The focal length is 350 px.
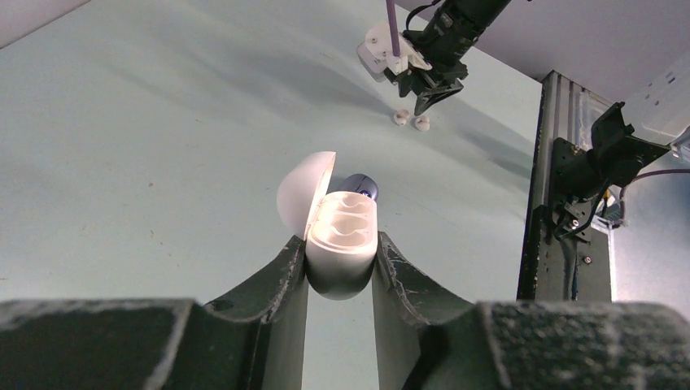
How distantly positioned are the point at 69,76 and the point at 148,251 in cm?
25.4

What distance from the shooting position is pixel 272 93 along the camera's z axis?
1.636 feet

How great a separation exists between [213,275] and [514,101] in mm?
601

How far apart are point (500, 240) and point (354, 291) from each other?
423 mm

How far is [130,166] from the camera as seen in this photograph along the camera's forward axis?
0.389 meters

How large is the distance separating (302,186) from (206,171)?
0.328 metres

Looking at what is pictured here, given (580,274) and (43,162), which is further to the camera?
(580,274)

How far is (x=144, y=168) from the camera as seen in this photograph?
15.46 inches

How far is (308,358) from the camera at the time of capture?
34.5 cm

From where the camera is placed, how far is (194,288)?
0.347 metres

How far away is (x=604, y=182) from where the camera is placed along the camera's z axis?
1.661ft

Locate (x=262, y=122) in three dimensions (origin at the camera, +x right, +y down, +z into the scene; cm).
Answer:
(-11.4, -9.8, 46.9)

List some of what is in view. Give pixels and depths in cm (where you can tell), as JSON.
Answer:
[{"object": "white case", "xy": [342, 223], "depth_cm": 12.2}, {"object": "purple case", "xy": [358, 185]}]

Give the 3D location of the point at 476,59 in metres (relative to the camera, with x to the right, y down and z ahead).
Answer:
(0.255, -0.269, 0.690)

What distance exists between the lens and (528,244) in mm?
502

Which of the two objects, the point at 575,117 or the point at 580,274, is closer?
the point at 580,274

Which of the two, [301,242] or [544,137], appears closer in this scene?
[301,242]

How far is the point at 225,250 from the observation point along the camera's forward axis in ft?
1.226
